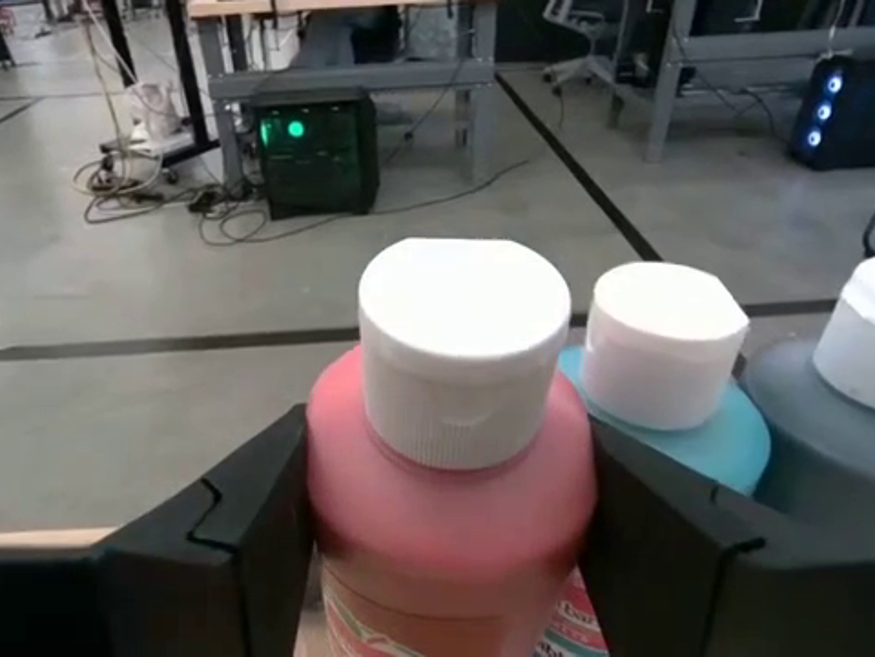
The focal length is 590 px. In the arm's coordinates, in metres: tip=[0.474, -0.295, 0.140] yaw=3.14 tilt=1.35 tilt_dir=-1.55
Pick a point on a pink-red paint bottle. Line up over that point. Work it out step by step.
Pink-red paint bottle: at (447, 482)
Going straight down, the gripper lands at: (439, 431)
Gap right in the image: about -0.001 m
Gap up in the image: about -0.024 m
Image right, in the arm's axes = (cos(yaw), sin(yaw)) = (cos(3.14), sin(3.14)) = (-1.000, 0.002)
Image up, in the arm's axes = (-sin(yaw), cos(yaw)) = (-0.002, -1.000)
Move = gap right * image right + gap up * image up = -0.001 * (-1.000, 0.002) + (-0.024) * (-0.002, -1.000) = (0.001, 0.024) m
New position = tip + move = (0.474, -0.295) + (0.001, 0.024) = (0.475, -0.271) m
Distance to move = sqrt(0.001^2 + 0.024^2) = 0.024 m
Lined up already (within 0.02 m)? 0.024 >= 0.02, so no
